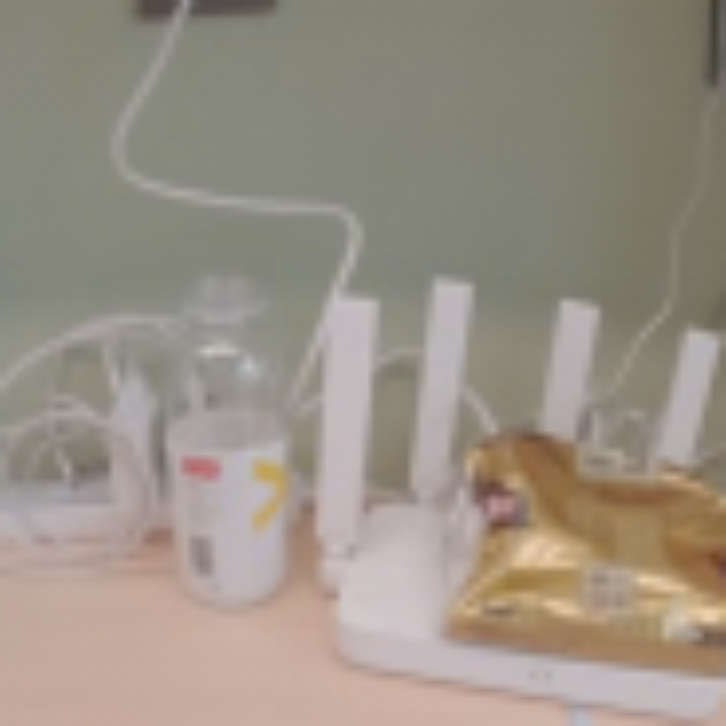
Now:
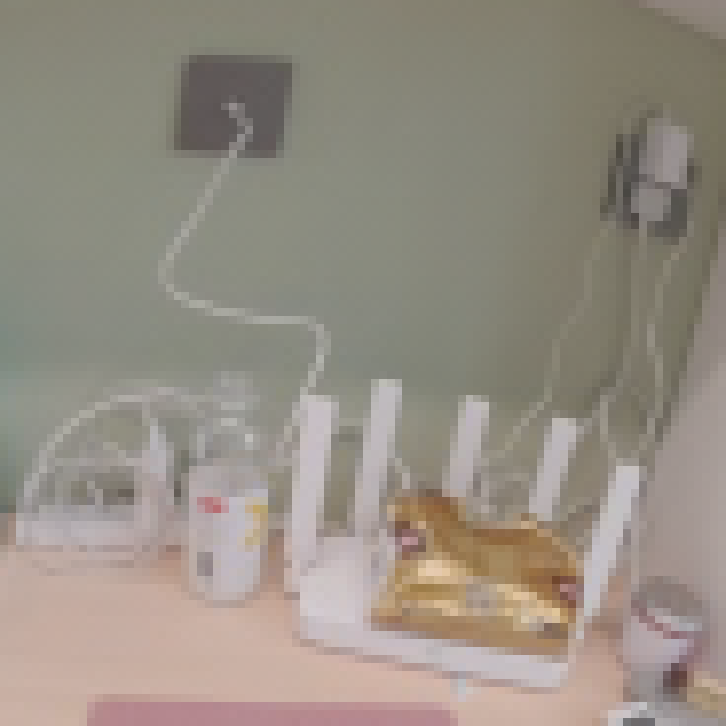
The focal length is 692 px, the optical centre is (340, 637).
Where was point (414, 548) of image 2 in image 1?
[506, 519]
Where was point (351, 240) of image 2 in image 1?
[383, 107]
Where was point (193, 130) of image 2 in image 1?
out of view
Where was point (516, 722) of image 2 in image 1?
out of view
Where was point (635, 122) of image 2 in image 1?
out of view
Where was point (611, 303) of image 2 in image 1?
out of view
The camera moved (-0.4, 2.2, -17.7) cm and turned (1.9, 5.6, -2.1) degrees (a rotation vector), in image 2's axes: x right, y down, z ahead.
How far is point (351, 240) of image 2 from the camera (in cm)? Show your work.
Same point in image 1: (383, 107)
Lens distortion: too large to triangulate
Depth by eye: about 52.4 cm
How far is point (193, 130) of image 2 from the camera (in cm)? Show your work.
Same point in image 1: out of view, so can't triangulate
Depth by eye: about 44.4 cm
